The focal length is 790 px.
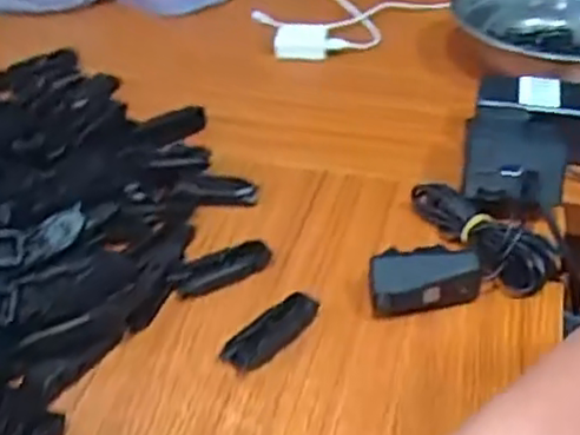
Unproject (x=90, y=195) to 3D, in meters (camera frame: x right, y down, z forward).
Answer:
(-0.136, -0.015, 0.562)

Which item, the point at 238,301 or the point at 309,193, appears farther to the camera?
the point at 309,193

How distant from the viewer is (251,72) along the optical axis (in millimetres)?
751

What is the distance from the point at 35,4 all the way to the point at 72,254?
0.472m

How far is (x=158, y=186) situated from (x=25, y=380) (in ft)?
0.578

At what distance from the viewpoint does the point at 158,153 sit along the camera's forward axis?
0.604 m

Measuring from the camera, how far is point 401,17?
2.775 ft

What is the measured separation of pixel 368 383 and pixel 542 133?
0.726 ft

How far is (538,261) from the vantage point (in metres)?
0.497

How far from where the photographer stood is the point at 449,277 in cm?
47.8

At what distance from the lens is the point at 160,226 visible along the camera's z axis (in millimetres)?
570

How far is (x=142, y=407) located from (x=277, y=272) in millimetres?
125

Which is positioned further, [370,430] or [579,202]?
[579,202]

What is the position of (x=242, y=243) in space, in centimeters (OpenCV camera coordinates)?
(-3.1, 1.7, 53.8)

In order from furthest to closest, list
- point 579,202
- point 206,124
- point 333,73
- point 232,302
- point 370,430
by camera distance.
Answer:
point 333,73 > point 206,124 > point 579,202 > point 232,302 > point 370,430

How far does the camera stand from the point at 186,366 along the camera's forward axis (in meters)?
0.475

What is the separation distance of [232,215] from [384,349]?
6.25 inches

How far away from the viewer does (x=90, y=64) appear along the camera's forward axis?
0.766 metres

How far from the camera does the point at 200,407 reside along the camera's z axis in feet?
1.478

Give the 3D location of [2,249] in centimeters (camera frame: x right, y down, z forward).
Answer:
(-16.6, 1.8, 48.4)

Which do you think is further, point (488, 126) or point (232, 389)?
point (488, 126)

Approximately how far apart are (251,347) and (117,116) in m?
0.254

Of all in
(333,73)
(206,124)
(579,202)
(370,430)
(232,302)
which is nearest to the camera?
(370,430)
